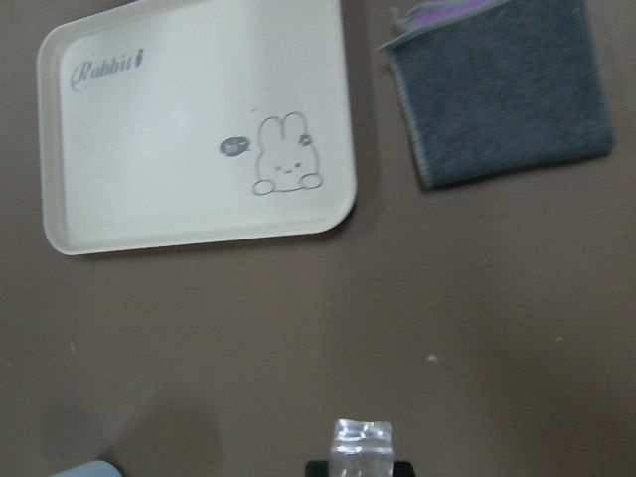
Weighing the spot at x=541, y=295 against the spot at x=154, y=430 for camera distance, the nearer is the spot at x=541, y=295.
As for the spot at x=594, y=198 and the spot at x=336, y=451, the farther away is the spot at x=594, y=198.
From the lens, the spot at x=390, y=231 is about 342 millimetres away.
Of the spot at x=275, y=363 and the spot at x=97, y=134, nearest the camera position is the spot at x=275, y=363.
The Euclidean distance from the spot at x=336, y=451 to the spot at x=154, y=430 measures 313 millimetres.
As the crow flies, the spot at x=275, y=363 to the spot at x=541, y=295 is 203 millimetres.
